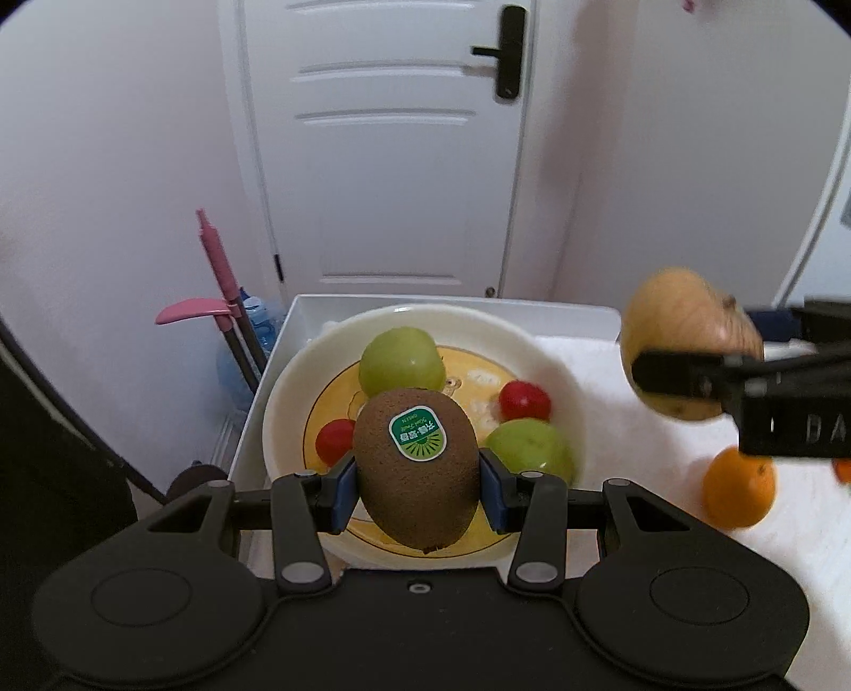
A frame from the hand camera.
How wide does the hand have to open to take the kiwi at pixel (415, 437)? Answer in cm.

Around 4.1 cm, I'd say.

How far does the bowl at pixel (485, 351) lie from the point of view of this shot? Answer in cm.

Looks like 29.9 cm.

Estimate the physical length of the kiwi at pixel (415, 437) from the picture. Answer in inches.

I'd guess 2.4 in.

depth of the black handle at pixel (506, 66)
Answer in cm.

78.0 cm or so.

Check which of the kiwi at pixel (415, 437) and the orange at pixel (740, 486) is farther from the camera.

the orange

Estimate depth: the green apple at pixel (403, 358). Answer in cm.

Depth: 23.7 cm.

